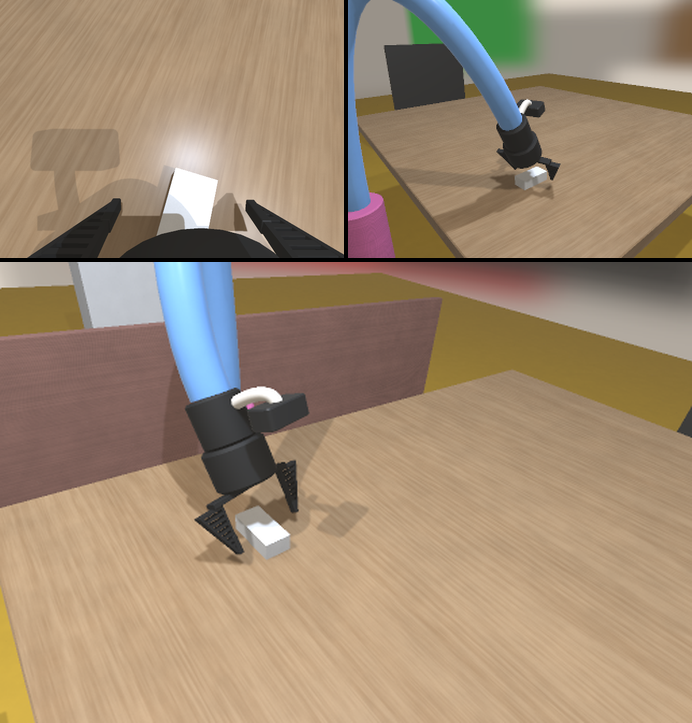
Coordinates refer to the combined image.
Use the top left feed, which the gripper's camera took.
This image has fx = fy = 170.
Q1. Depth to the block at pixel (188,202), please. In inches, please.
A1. The depth is 4.9 inches.

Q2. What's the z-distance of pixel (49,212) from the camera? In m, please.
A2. Around 0.140 metres.

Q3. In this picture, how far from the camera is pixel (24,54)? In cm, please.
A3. About 19.2 centimetres from the camera.

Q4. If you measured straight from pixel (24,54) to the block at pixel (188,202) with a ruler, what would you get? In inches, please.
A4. The distance is about 9.2 inches.

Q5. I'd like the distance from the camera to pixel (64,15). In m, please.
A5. 0.214 metres, roughly.

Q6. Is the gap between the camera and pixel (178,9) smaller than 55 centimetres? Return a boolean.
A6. true

